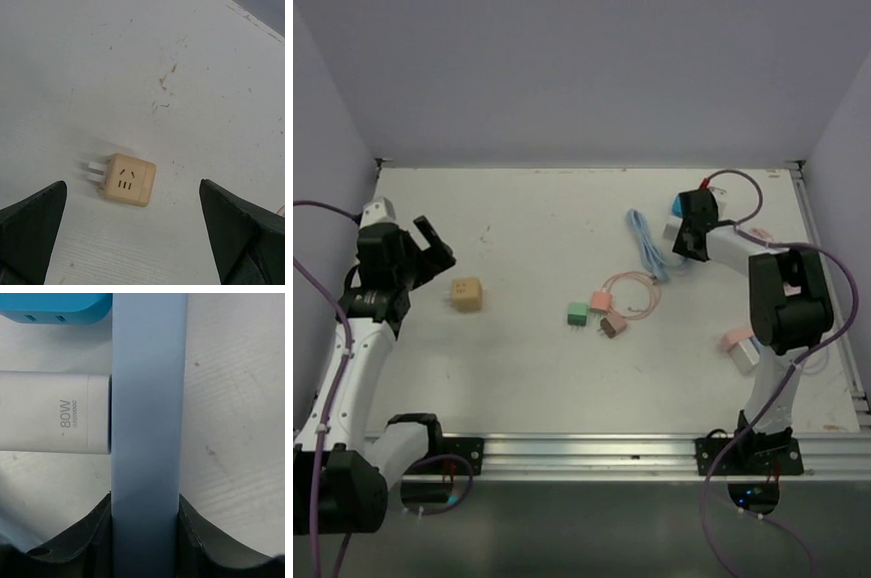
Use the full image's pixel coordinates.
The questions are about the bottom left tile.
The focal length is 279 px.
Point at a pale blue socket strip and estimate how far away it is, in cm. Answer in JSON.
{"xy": [146, 399], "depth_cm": 10.3}
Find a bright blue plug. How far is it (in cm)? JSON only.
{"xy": [45, 307], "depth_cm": 10.8}
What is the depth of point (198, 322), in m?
0.142
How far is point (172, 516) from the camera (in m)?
0.110
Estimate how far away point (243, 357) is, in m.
0.144
